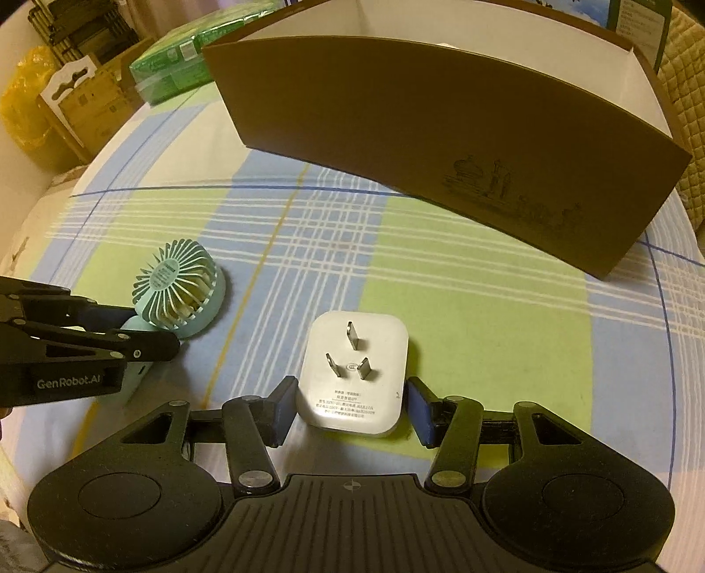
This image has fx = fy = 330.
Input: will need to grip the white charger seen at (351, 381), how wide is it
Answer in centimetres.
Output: I'd put it at 4.3 cm.
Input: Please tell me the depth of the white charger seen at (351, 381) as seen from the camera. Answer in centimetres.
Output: It's 13.1 cm away.
